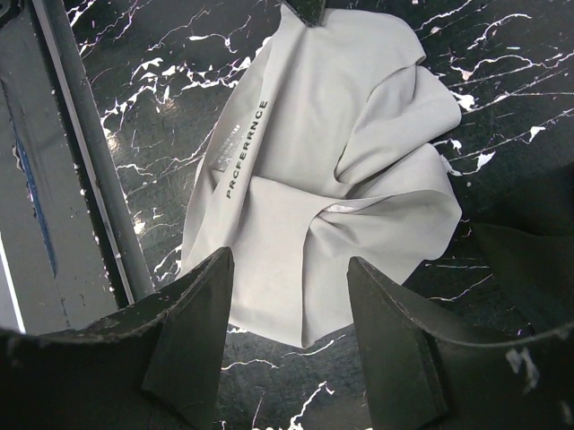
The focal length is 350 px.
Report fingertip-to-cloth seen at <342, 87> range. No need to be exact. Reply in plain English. Roughly 169 millimetres.
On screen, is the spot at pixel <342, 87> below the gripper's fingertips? No.
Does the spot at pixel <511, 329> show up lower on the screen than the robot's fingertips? Yes.
